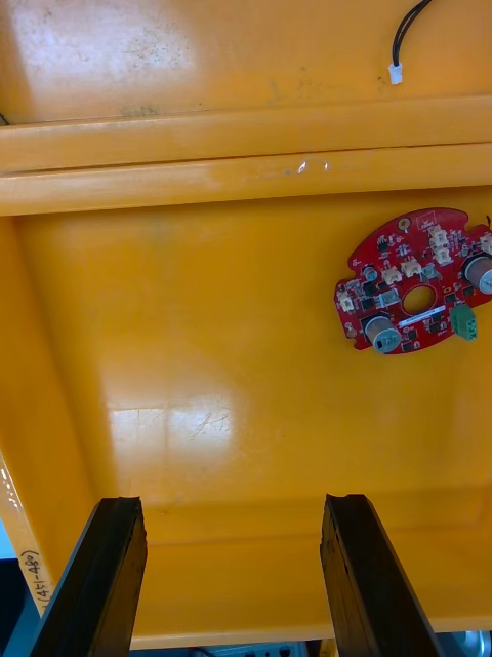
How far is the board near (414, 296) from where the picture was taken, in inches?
about 9 inches
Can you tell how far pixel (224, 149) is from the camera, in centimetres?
about 15 centimetres
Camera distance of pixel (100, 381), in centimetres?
about 26 centimetres
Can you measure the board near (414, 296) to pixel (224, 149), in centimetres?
about 15 centimetres
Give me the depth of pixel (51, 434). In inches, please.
about 10 inches
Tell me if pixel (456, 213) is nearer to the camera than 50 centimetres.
yep
